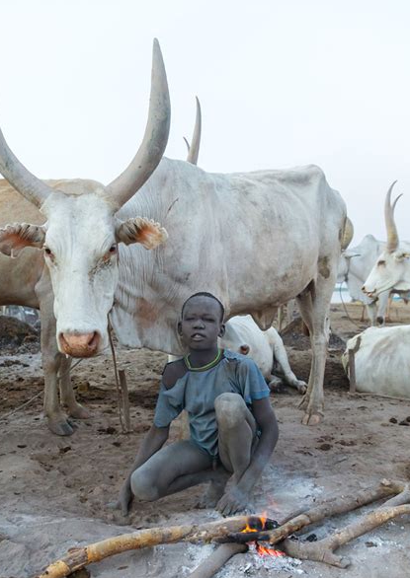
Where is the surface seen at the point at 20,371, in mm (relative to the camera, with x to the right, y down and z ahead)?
(-2276, 1016, 6744)

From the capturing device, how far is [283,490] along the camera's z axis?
3.03 m

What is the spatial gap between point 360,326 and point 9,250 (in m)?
9.74

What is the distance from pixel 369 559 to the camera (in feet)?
7.44

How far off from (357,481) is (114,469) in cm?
149

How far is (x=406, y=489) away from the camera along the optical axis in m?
2.70

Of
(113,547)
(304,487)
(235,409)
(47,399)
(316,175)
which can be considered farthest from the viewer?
(316,175)

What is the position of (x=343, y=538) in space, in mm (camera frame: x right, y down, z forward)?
(580, 1046, 2311)

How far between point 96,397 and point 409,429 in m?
2.97

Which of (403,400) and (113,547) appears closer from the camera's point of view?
(113,547)

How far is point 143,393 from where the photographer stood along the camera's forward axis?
5669 mm

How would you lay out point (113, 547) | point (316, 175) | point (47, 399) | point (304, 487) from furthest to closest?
1. point (316, 175)
2. point (47, 399)
3. point (304, 487)
4. point (113, 547)

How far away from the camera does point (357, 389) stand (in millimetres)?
5723

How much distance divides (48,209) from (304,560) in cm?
205

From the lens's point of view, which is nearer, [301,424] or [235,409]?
[235,409]

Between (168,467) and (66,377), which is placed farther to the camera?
(66,377)

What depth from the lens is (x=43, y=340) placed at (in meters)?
4.20

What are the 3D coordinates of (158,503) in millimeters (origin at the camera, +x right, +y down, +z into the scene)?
(-248, 1147, 2926)

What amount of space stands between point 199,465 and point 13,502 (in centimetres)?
105

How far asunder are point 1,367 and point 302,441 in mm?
4435

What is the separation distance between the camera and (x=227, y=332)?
5.21 m

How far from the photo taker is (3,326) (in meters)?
8.88

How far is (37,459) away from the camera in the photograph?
3.69 metres
